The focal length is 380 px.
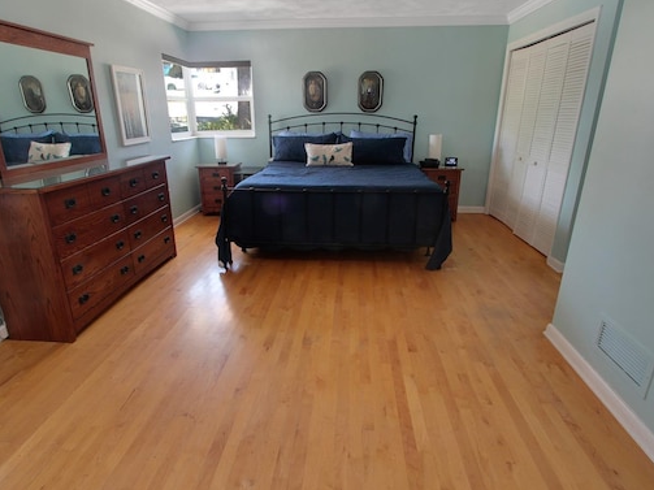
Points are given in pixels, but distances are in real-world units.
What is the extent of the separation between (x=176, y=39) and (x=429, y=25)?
3106 millimetres

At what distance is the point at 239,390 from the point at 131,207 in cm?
177

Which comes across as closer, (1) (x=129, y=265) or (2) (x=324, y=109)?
(1) (x=129, y=265)

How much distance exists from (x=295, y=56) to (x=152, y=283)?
3.48 metres

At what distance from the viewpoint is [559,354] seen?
2227 mm

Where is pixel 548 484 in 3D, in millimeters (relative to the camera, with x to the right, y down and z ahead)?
(835, 906, 1429)

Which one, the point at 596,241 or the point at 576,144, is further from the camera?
the point at 576,144

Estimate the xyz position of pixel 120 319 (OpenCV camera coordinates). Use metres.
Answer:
(-1.42, 0.51, 2.58)

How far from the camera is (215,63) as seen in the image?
5.06 m

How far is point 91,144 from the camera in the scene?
3.07 m

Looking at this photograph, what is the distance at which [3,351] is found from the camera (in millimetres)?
2193

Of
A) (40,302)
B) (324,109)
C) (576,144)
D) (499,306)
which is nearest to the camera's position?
(40,302)

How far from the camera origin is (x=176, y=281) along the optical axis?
125 inches

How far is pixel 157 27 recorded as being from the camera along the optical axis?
421 cm

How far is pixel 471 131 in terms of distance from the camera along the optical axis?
511cm

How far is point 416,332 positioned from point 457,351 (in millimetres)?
287

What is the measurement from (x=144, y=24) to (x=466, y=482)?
4.72 m

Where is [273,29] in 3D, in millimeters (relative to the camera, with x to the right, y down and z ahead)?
(-681, -2740, 4883)

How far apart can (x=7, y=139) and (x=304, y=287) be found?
2.15 metres

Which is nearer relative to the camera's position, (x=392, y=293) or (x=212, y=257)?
(x=392, y=293)

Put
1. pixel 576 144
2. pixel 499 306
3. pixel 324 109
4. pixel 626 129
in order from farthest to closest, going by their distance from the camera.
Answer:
pixel 324 109, pixel 576 144, pixel 499 306, pixel 626 129

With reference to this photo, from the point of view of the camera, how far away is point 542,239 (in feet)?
12.5

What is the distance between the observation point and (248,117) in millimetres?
5328
